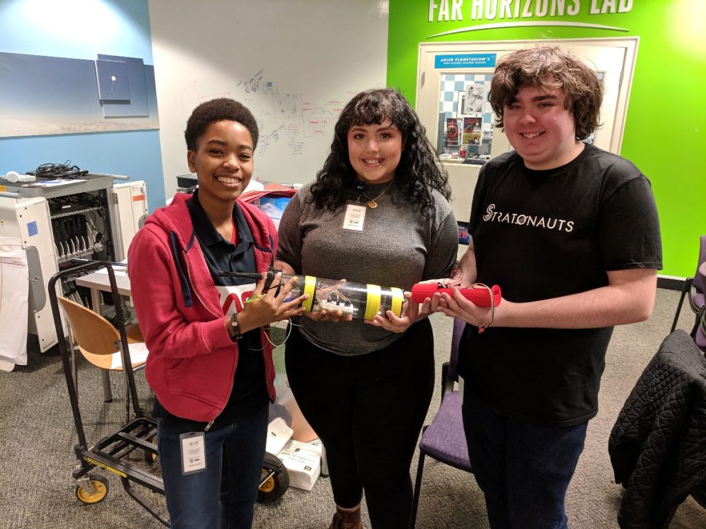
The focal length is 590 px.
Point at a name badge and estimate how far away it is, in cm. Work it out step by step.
Location: (193, 452)
Edge pixels: (193, 432), (193, 473)
Size in the image = 473 - 432 = 41 px
Actual size ~ 9.8 cm
Depth = focal length * actual size / size in the image = 590 * 9.8 / 41 = 141.0 cm
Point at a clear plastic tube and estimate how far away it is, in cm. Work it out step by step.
Location: (347, 296)
Edge pixels: (270, 286), (402, 304)
Size in the image = sqrt((402 - 270)**2 + (304 - 286)**2) = 133 px
Actual size ~ 32.6 cm
Depth = focal length * actual size / size in the image = 590 * 32.6 / 133 = 144.6 cm
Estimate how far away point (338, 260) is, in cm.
151.7
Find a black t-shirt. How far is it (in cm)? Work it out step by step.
Location: (548, 266)
Edge pixels: (520, 418), (586, 145)
Size in the image = sqrt((586 - 520)**2 + (418 - 145)**2) = 281 px
Actual size ~ 62.8 cm
Depth = focal length * actual size / size in the image = 590 * 62.8 / 281 = 131.9 cm
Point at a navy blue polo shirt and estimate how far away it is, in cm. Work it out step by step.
Location: (251, 340)
Edge pixels: (198, 192), (244, 414)
Size in the image = sqrt((244 - 198)**2 + (414 - 192)**2) = 227 px
Actual size ~ 55.7 cm
Depth = focal length * actual size / size in the image = 590 * 55.7 / 227 = 144.8 cm
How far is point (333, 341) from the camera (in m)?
1.546
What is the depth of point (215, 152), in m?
1.356
